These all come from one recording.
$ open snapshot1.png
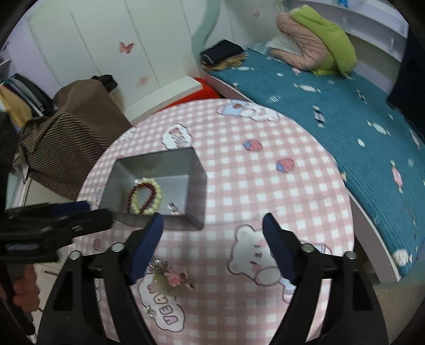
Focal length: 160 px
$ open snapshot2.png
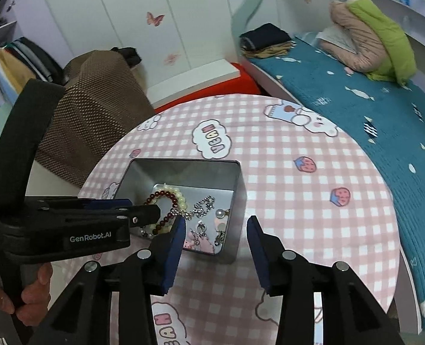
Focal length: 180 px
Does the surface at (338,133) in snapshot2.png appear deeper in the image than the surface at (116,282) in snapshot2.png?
Yes.
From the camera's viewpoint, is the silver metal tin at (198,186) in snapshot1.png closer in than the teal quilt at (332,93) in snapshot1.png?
Yes.
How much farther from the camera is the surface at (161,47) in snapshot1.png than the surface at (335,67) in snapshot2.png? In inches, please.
6.2in.
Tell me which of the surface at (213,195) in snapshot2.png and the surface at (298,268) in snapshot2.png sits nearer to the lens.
The surface at (298,268) in snapshot2.png.
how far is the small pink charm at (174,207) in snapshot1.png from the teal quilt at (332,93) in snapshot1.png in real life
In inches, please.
41.8in.
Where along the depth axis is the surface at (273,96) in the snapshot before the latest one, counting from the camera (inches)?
30.3in.
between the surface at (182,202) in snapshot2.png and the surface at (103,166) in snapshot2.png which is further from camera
The surface at (103,166) in snapshot2.png.
